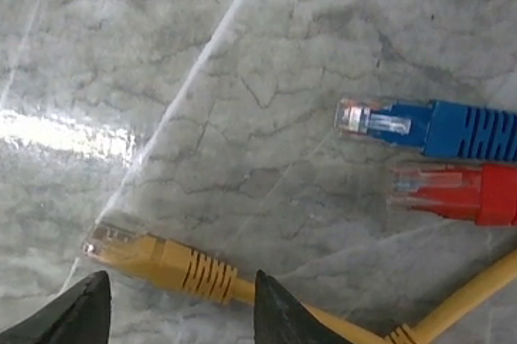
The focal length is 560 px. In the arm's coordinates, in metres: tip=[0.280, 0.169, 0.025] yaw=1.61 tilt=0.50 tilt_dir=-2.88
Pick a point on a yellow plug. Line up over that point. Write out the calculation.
Yellow plug: at (174, 266)
Spot straight below the gripper: (180, 282)
Offset right in the image ≈ -0.002 m
Offset up in the image ≈ 0.004 m
Image right, in the arm's axes = (cos(yaw), sin(yaw)) = (cos(1.61), sin(1.61)) = (-0.039, 0.999)
Image up, in the arm's axes = (-sin(yaw), cos(yaw)) = (-0.999, -0.039)
Move = offset right × image right + offset up × image up = -0.002 × (-0.039, 0.999) + 0.004 × (-0.999, -0.039) = (-0.004, -0.002) m
Goal = tip + move = (0.280, 0.169) + (-0.004, -0.002) = (0.276, 0.167) m
Length of the move = √((-0.004)² + (-0.002)²) = 0.004 m
Already lined up (within 0.02 m)? 0.004 < 0.02, so yes
